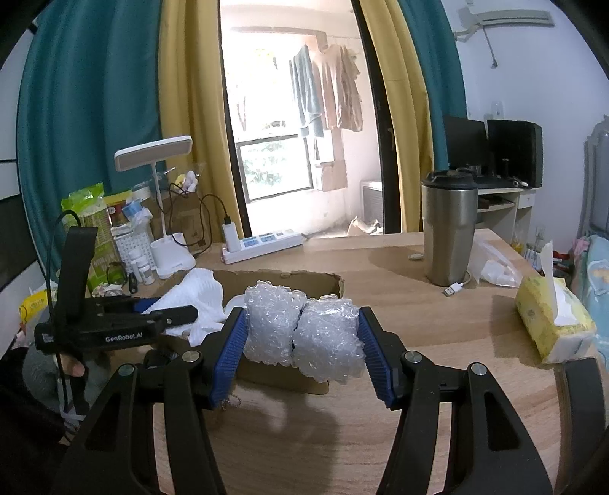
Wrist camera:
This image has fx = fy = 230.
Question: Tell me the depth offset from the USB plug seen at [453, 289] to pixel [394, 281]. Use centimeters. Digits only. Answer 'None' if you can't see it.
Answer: 6.6

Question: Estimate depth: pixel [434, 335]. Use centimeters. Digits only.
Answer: 23.5

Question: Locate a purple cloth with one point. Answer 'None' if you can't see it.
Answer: None

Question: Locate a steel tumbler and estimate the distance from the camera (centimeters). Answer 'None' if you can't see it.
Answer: [449, 232], 27.6 centimetres

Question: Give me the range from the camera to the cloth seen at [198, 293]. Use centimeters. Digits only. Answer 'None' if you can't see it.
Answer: 24.6

